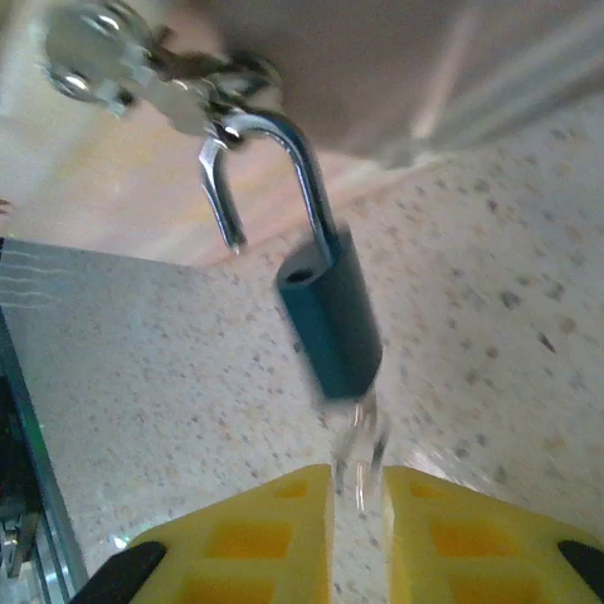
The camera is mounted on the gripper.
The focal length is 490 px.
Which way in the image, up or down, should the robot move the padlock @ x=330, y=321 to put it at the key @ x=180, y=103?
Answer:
up
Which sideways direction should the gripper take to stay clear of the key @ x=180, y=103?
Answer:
right
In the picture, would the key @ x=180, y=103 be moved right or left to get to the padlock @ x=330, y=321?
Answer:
right
